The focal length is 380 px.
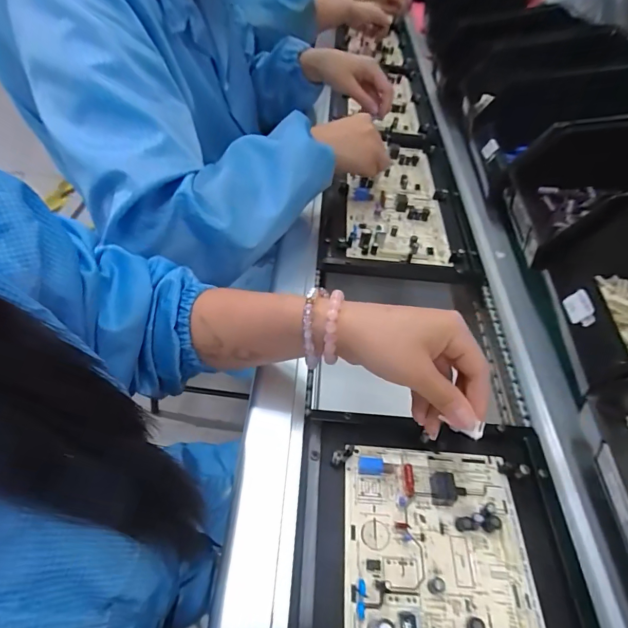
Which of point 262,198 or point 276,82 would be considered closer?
point 262,198

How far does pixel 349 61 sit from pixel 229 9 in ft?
0.626

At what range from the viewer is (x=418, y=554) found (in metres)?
0.262

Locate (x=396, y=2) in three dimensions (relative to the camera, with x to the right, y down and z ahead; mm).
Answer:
(208, -782, 1011)

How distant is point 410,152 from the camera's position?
0.649 meters

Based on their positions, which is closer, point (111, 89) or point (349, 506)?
point (349, 506)

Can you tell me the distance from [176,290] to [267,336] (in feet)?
0.277

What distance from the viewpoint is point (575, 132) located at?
44.8 centimetres

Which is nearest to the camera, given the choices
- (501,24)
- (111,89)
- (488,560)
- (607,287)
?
(488,560)

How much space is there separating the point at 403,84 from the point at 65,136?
2.424 feet

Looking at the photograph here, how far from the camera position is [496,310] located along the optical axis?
435 millimetres

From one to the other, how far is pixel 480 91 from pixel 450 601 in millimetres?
763

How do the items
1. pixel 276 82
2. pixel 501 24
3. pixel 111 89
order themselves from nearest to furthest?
pixel 111 89, pixel 276 82, pixel 501 24

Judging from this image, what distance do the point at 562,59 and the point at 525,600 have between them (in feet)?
2.482

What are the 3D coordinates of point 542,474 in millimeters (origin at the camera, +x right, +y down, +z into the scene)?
(179, 126, 295)

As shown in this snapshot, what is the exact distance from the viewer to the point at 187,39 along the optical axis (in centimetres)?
47.8

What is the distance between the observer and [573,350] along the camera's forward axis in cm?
35.0

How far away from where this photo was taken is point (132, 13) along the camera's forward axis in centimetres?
35.8

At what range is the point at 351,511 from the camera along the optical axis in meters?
0.278

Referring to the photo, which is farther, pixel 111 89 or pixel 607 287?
pixel 607 287

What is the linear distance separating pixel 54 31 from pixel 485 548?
1.742 ft

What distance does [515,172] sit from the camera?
0.509 metres

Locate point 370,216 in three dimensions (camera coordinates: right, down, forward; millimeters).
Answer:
(76, -129, 520)
